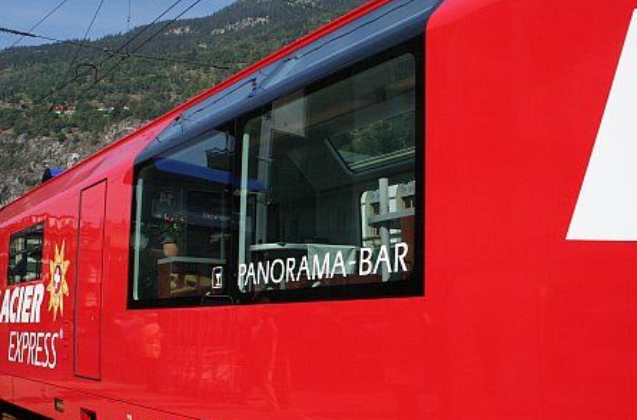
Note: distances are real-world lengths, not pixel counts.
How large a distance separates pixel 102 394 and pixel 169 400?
1.46 m

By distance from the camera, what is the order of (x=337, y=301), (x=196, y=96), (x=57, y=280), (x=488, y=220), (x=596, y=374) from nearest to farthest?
(x=596, y=374)
(x=488, y=220)
(x=337, y=301)
(x=196, y=96)
(x=57, y=280)

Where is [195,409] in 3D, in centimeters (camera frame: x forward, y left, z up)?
(489, 79, -128)

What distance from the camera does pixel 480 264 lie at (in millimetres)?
2925

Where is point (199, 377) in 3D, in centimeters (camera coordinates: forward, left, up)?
(484, 75, -106)

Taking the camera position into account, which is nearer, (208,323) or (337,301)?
(337,301)

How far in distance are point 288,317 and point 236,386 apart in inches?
27.7

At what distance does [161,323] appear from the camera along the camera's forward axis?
5.43 m

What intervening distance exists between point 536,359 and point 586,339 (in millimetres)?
215

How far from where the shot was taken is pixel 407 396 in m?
3.18

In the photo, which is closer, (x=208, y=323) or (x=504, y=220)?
(x=504, y=220)

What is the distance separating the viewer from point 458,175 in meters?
3.08

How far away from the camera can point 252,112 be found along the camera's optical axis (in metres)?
4.69

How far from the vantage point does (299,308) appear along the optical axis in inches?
153

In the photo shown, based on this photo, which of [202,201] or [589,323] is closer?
[589,323]

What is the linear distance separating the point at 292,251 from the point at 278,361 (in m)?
0.59

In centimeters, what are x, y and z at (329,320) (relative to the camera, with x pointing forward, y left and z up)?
(367, -6, -53)

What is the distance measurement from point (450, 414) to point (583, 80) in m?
1.36

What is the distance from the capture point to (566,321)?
258cm

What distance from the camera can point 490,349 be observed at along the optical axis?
9.28 feet

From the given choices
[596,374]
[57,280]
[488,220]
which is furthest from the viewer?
[57,280]

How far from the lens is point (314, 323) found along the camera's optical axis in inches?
149

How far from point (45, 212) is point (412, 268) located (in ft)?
20.0
